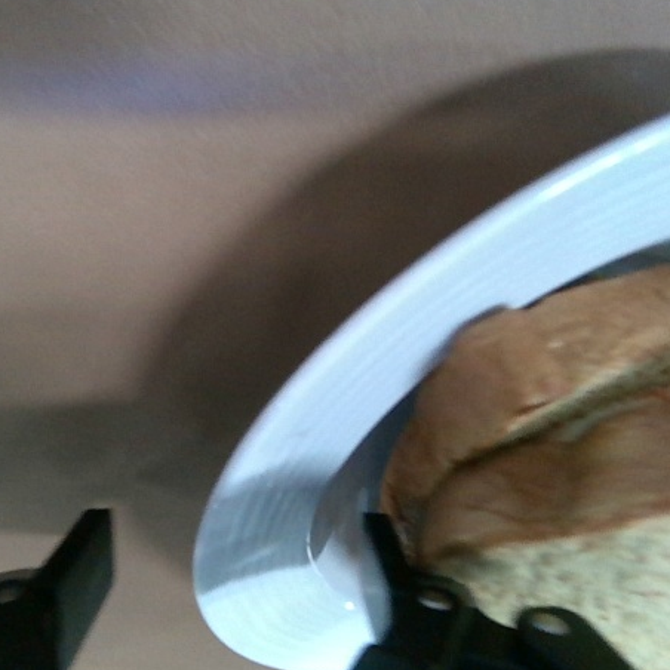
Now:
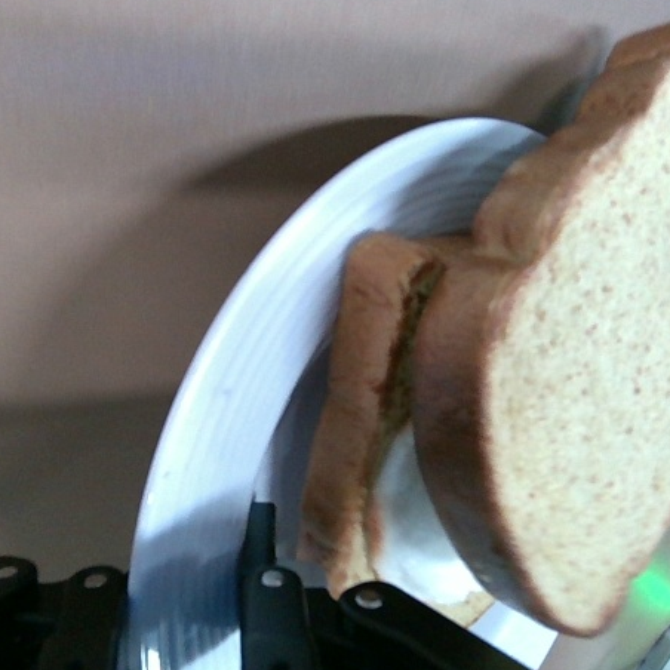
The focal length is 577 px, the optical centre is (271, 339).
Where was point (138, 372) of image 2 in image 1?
[294, 90]
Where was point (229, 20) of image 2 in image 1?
out of view
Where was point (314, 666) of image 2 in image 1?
on the gripper
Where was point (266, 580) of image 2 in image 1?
on the gripper
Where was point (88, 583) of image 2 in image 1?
on the gripper
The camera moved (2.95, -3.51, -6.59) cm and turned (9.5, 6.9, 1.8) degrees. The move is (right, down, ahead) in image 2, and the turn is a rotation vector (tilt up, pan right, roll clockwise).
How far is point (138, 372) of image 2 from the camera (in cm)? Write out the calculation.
In image 1: (294, 90)
Lens distortion: small
With the camera's turn undone = (294, 90) rotated by (-9.5, -6.9, -1.8) degrees = (219, 197)
Shift in y = 197 - 372 = -175 px
Pixels from centre = 197 - 339 = -142 px
Depth = (focal length * move down - pixels from centre * move ahead) / shift = (577 * (-3.51) - (-142) * (-6.59)) / (-175) = (-2025.27 - 935.78) / (-175) = -2961.05 / (-175) = 16.9 cm
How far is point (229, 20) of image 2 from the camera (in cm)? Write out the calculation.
In image 1: out of view, so can't triangulate
Estimated depth: about 12.8 cm
